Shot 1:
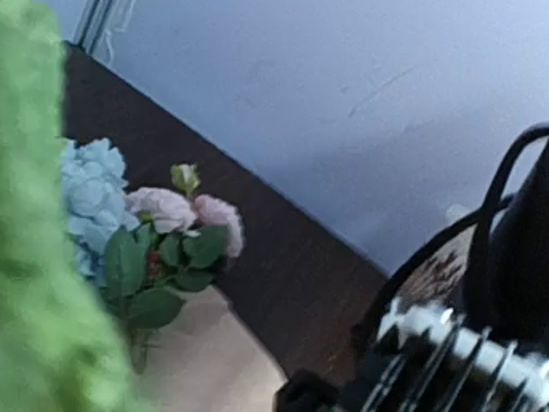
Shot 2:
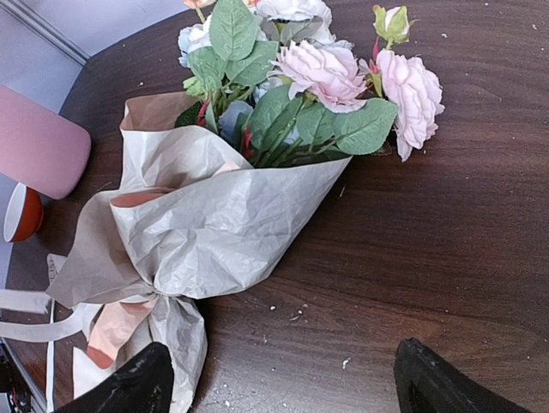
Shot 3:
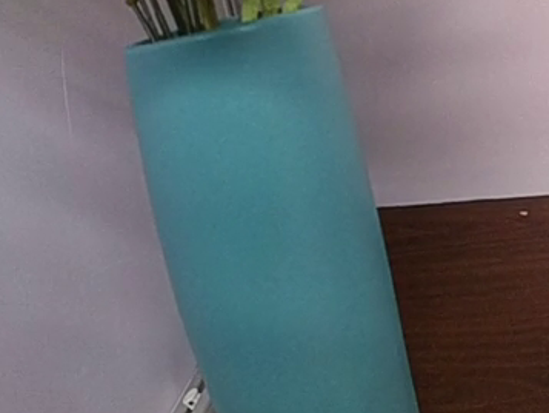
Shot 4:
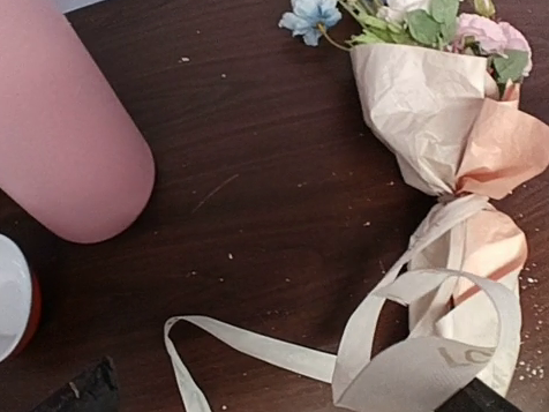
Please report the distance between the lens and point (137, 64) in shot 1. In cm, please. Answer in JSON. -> {"answer_cm": 80.8}
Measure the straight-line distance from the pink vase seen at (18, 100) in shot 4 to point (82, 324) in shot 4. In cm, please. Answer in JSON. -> {"answer_cm": 20.8}
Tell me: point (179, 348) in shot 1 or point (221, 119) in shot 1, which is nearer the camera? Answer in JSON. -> {"answer": "point (179, 348) in shot 1"}
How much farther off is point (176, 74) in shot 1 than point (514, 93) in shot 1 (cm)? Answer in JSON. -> {"answer_cm": 17.9}
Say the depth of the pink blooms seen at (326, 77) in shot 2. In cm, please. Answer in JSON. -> {"answer_cm": 16.6}
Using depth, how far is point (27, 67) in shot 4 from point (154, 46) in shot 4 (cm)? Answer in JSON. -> {"answer_cm": 28.8}
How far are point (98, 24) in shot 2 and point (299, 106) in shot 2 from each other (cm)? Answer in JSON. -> {"answer_cm": 63.1}
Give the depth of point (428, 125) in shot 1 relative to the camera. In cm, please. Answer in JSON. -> {"answer_cm": 66.6}
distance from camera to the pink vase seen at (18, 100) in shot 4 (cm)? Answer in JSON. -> {"answer_cm": 17.1}
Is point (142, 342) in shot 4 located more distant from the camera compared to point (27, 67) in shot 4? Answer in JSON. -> {"answer": true}
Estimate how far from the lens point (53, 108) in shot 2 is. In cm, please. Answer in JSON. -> {"answer_cm": 57.2}
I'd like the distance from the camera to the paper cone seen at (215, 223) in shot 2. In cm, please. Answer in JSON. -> {"answer_cm": 16.7}
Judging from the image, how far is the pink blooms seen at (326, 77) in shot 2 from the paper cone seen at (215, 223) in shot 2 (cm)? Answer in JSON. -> {"answer_cm": 11.1}
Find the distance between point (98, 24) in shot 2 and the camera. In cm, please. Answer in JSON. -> {"answer_cm": 49.2}
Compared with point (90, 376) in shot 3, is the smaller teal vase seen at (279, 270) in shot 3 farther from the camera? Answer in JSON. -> {"answer": false}
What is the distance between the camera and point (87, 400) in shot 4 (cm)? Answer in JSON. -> {"answer_cm": 7.8}
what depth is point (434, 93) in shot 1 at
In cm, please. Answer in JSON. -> {"answer_cm": 64.7}
